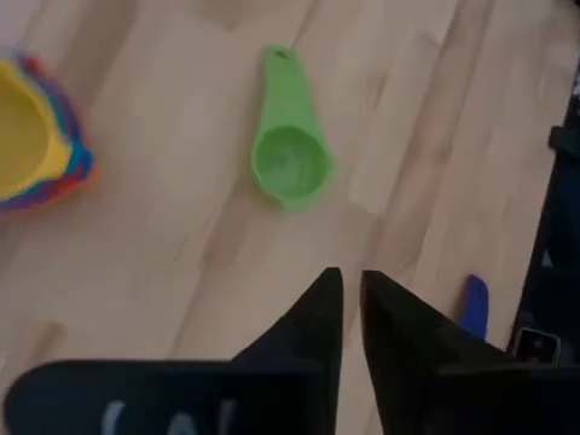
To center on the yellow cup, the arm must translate left.
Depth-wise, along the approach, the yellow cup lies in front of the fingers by 11 cm.
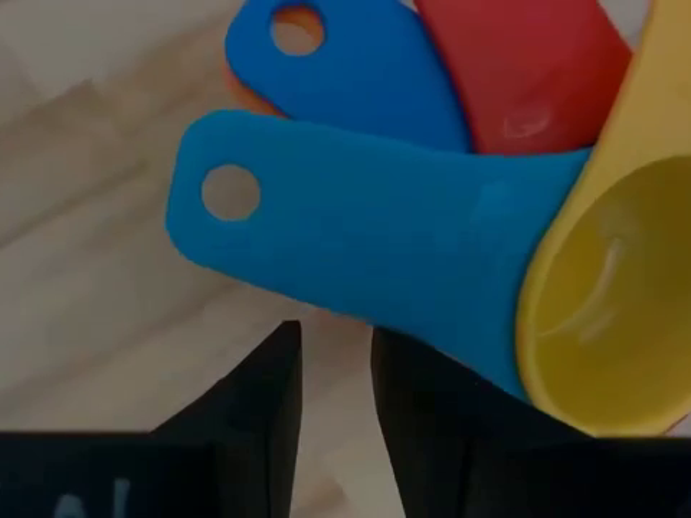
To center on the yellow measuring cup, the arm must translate right.
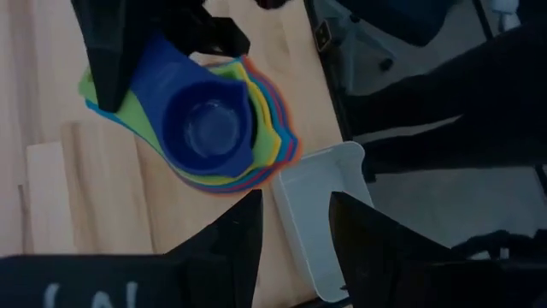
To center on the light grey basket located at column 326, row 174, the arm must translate right.
